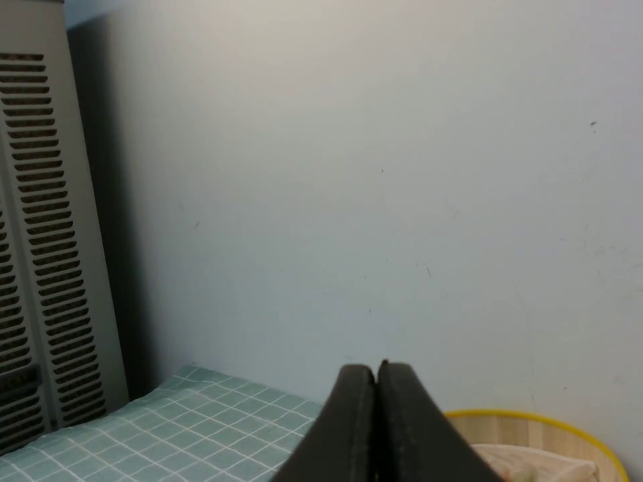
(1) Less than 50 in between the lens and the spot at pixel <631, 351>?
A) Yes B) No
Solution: A) Yes
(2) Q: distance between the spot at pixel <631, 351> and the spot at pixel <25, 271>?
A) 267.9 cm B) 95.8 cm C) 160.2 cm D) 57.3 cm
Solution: B) 95.8 cm
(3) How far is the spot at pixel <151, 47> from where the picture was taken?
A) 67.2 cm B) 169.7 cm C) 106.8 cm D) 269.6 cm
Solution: C) 106.8 cm
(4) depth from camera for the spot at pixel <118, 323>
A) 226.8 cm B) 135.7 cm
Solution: B) 135.7 cm
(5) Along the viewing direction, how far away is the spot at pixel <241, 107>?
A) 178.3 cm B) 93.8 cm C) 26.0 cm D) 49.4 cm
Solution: B) 93.8 cm
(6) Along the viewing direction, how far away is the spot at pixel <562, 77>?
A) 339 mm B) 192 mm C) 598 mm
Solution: C) 598 mm
